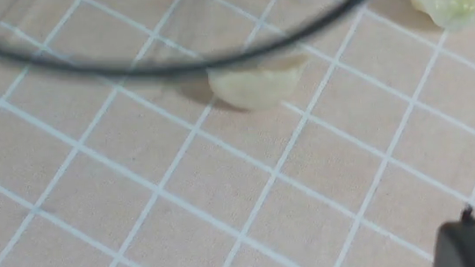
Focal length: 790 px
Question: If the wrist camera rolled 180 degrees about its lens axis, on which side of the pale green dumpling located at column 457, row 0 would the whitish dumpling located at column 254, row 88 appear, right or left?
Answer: Right.

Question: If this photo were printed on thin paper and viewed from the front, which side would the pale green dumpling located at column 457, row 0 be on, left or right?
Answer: Right.

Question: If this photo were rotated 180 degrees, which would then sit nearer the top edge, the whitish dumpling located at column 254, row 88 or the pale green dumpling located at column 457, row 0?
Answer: The whitish dumpling.

